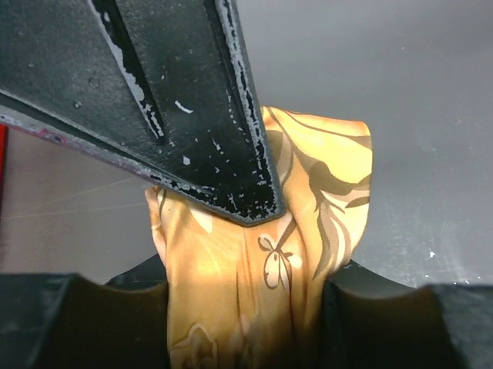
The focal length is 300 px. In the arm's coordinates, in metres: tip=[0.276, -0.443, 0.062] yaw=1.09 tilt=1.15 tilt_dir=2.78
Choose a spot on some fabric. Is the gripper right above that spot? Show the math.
Fabric: pixel (245, 300)
Going straight down, the gripper lands at: (252, 223)
Offset right in the image ≈ 0.015 m, ignoring height (the point only appears left of the landing spot because of the viewpoint)
Offset up in the image ≈ -0.029 m
Image right, in the arm's axes = (cos(yaw), sin(yaw)) = (cos(1.09), sin(1.09)) = (0.462, 0.887)
Image up, in the arm's axes = (-sin(yaw), cos(yaw)) = (-0.887, 0.462)
Move = offset right × image right + offset up × image up = 0.015 × (0.462, 0.887) + (-0.029) × (-0.887, 0.462) = (0.033, 0.000) m
Target = tip + move = (0.276, -0.443) + (0.033, 0.000) = (0.309, -0.443) m
Length of the move = √(0.033² + 0.000²) = 0.033 m
Lined up (within 0.02 m)? 0.033 ≥ 0.02, so no
